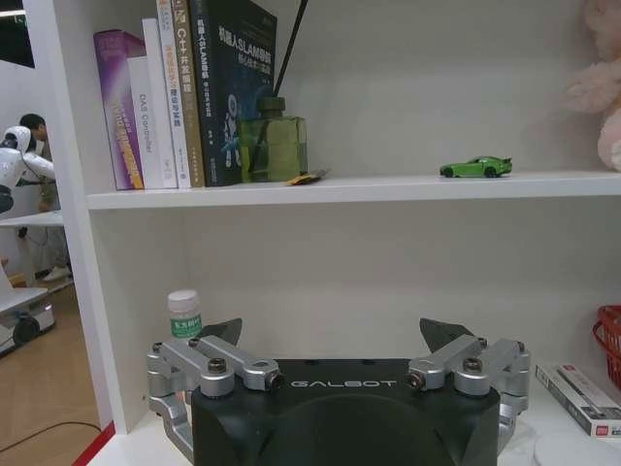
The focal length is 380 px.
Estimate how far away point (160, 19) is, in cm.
46.6
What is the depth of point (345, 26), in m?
0.606
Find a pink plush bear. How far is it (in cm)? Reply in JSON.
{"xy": [594, 91], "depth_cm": 48.5}
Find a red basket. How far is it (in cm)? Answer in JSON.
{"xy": [606, 330], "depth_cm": 58.8}
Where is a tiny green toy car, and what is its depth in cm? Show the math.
Pixel: (490, 167)
Edge pixels: (441, 166), (511, 166)
Span in pixels = 511 - 441 = 70 px
True span ≈ 8.0 cm
Distance = focal length · true span / span in pixels = 380 · 8.0 / 70 = 43.4 cm
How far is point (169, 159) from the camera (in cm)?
50.3
